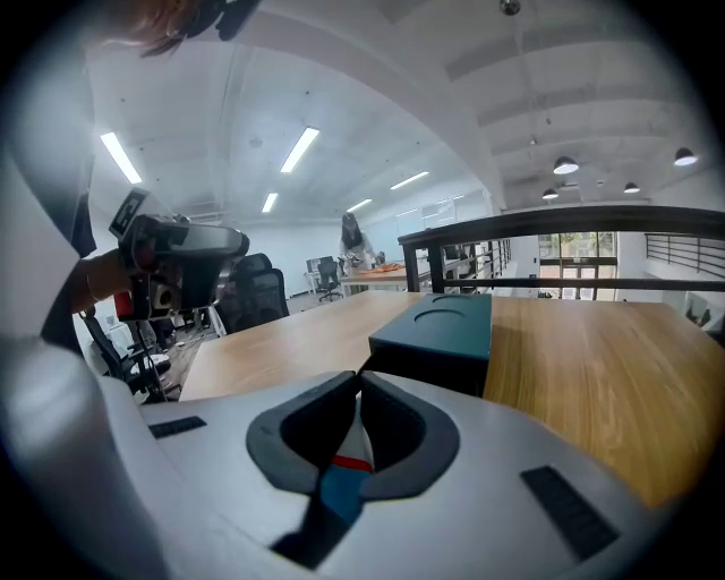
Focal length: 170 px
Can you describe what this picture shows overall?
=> A wide, round-edged view shows a bright indoor workspace with white walls, ceiling lights, wooden tables and black office chairs. A gripper with dark jaws is in the foreground, and a second handheld device is at the left. A person with long dark hair stands by a table in the background.
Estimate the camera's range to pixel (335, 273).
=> 4.20m
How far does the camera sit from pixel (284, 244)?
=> 5.57m
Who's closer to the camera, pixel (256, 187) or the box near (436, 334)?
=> The box near (436, 334)
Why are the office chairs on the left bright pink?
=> They aren't pink; the office chairs on the left are black.
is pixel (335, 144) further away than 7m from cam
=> Nope
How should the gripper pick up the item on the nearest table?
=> Open the jaws, line them up with two opposite sides, and close gently so the surface isn't dented.
